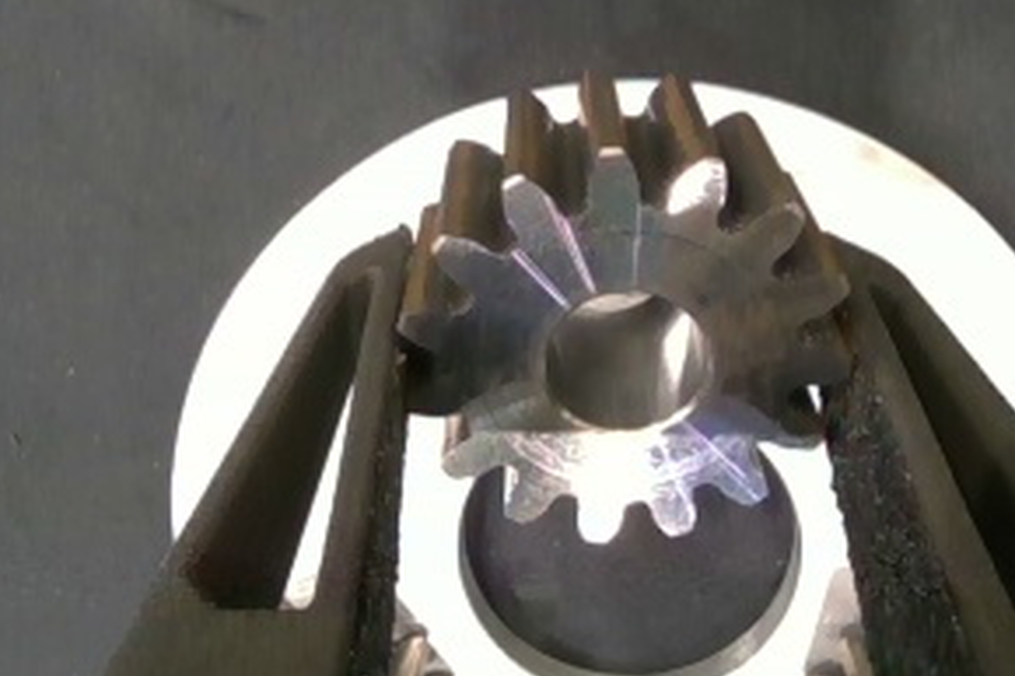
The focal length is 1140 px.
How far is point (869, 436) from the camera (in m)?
0.10
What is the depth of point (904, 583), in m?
0.09
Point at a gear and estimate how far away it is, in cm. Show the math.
Pixel: (628, 285)
Edges: (404, 309), (831, 309)
Size in pixels = 831 - 404 = 427 px
True size ≈ 3.9 cm
Depth = focal length × true size / size in pixels = 1140 × 3.9 / 427 = 10.4 cm
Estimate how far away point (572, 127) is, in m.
0.12
